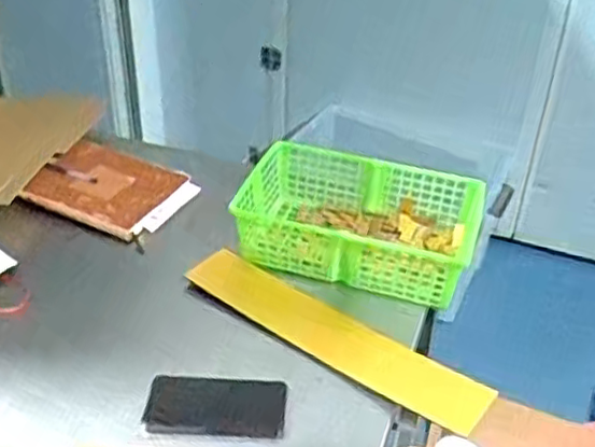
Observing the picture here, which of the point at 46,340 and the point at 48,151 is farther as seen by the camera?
the point at 48,151

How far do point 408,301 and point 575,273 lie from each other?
1211 millimetres

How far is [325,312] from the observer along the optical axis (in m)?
0.920

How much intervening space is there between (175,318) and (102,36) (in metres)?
1.508

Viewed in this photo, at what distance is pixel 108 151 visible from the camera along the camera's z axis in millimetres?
1175

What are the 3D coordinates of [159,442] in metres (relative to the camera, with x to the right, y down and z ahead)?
(-0.150, 0.237, 0.781)

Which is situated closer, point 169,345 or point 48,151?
point 169,345

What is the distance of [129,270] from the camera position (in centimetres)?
100.9

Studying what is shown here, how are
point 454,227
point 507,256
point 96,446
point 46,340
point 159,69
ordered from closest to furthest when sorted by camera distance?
point 96,446 < point 46,340 < point 454,227 < point 507,256 < point 159,69

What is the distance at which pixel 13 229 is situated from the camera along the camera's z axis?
1.058m

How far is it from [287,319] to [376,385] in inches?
5.83

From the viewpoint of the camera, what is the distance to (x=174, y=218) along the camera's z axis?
1129 mm

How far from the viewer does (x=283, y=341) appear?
2.959 ft

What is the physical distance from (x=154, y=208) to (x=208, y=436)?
1.367 feet

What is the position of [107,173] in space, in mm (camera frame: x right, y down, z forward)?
(-309, -80, 1148)

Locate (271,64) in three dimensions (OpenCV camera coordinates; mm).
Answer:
(-78, -480, 2119)

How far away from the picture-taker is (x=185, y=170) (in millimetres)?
1213

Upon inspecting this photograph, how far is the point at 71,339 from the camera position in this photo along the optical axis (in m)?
0.932

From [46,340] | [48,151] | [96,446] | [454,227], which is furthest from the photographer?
[48,151]

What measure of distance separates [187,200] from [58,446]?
0.451 meters

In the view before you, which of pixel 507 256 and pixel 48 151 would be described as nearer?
pixel 48 151

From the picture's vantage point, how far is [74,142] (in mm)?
1197

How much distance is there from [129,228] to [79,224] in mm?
78
